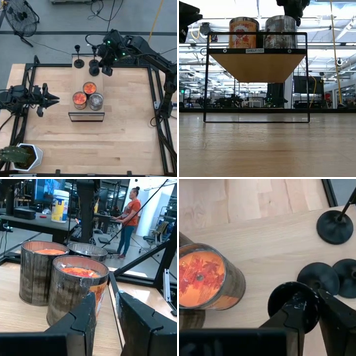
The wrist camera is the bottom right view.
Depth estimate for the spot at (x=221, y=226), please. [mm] 308 millimeters
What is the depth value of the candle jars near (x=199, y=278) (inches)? 8.2 inches
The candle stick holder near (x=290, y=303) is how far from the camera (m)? 0.081 meters
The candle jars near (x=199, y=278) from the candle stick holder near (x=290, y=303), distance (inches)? 6.1 inches
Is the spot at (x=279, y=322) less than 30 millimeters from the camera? no
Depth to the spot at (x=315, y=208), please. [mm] 463 millimeters
